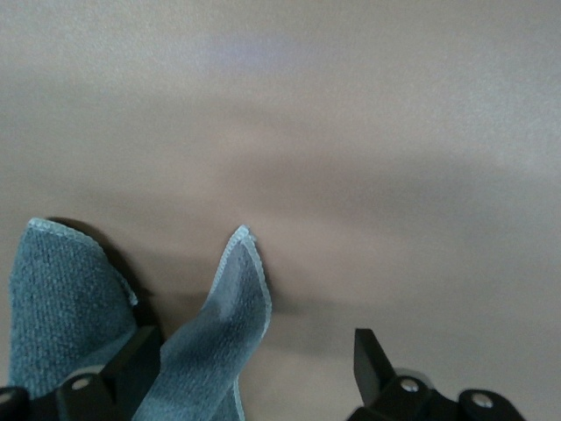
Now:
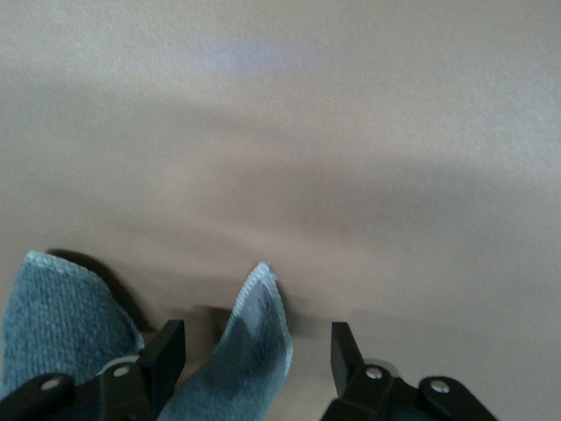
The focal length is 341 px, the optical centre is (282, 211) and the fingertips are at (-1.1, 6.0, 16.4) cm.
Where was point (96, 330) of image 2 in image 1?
[93, 285]
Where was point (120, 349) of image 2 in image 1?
[115, 303]
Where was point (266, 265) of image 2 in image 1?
[246, 228]
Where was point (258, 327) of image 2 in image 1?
[237, 282]
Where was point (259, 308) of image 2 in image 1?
[239, 265]
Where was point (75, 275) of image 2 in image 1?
[73, 239]
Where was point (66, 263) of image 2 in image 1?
[64, 228]
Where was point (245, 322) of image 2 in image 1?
[227, 277]
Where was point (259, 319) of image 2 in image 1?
[239, 275]
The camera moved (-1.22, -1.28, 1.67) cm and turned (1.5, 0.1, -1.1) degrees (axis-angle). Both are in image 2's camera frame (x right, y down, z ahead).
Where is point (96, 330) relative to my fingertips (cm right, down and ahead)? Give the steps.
Match in image 1: (93, 285)
Lens distortion: small
With the camera's turn undone = (93, 285) rotated by (-1.5, -0.1, 1.1) degrees = (90, 291)
Parallax in y = 291 - 330 = -39 px
Pixels from centre = 291 - 211 = 80 px
Depth = (focal length · move down - pixels from centre · move ahead) / parallax = (341 · (-1.28) - 80 · 1.67) / (-39) = (-436.48 - 133.6) / (-39) = -570.08 / (-39) = 14.6 cm
Right of the camera = (x - centre x) · depth / focal length = (96 - 282) · 14.6 / 341 = -8.0 cm
Down from the camera = (y - centre y) · depth / focal length = (330 - 211) · 14.6 / 341 = 5.1 cm
Offset = (right, down, depth) - fingertips = (-8.0, 5.1, 14.6) - (-1.1, 6.0, 16.4) = (-6.9, -0.9, -1.8) cm
Would closing now pinch that exact spot? no
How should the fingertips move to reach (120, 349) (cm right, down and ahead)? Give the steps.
Match in image 1: (115, 303)
Lens distortion: small
With the camera's turn undone = (115, 303) rotated by (-1.5, -0.1, 1.1) degrees = (111, 309)
Parallax in y = 309 - 349 = -40 px
Pixels from centre = 309 - 211 = 98 px
Depth = (focal length · move down - pixels from centre · move ahead) / parallax = (341 · (-1.28) - 98 · 1.67) / (-40) = (-436.48 - 163.66) / (-40) = -600.14 / (-40) = 15.0 cm
Right of the camera = (x - centre x) · depth / focal length = (120 - 282) · 15.0 / 341 = -7.1 cm
Down from the camera = (y - centre y) · depth / focal length = (349 - 211) · 15.0 / 341 = 6.1 cm
Offset = (right, down, depth) - fingertips = (-7.1, 6.1, 15.0) - (-1.1, 6.0, 16.4) = (-6.0, 0.1, -1.4) cm
Would closing now pinch that exact spot? no
